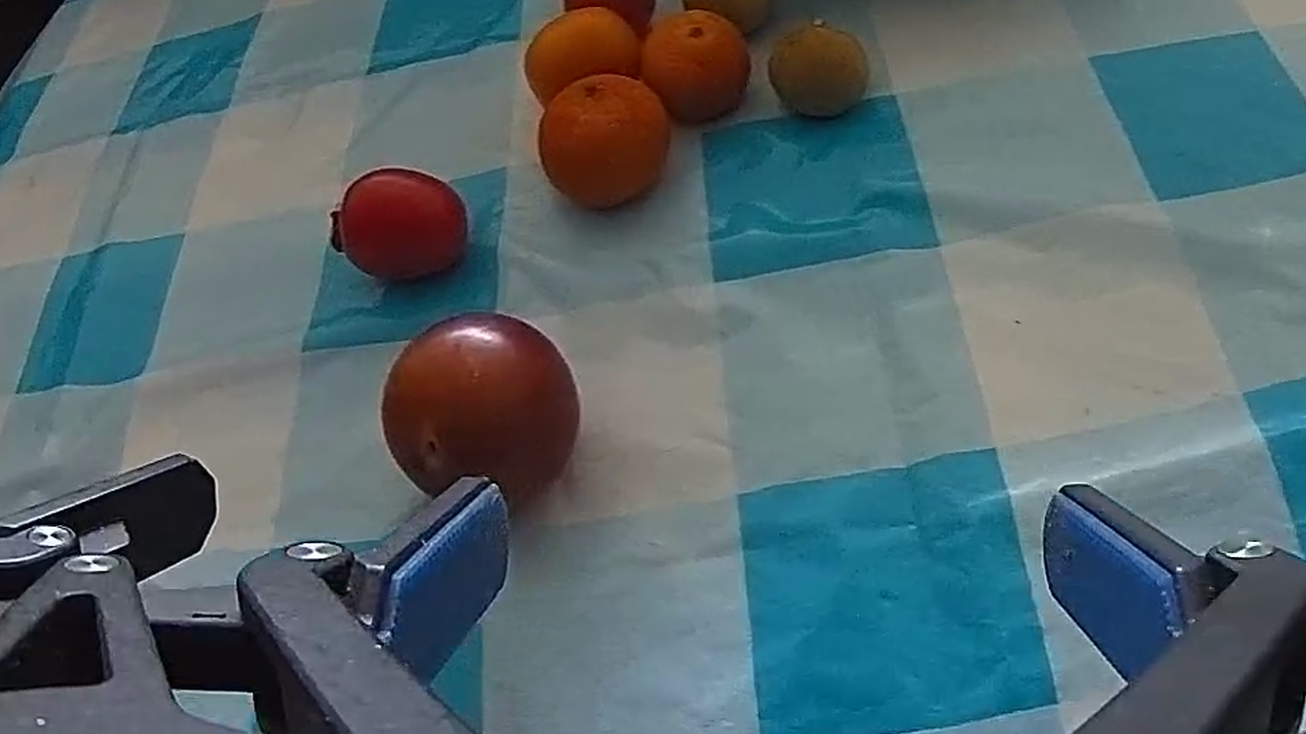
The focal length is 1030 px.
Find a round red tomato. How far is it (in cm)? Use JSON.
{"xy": [398, 226], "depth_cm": 24.8}
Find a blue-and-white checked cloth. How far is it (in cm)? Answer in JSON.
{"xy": [1219, 201], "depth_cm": 23.7}
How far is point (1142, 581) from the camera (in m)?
0.099
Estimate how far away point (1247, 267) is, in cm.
22.4
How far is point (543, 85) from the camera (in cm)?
27.9
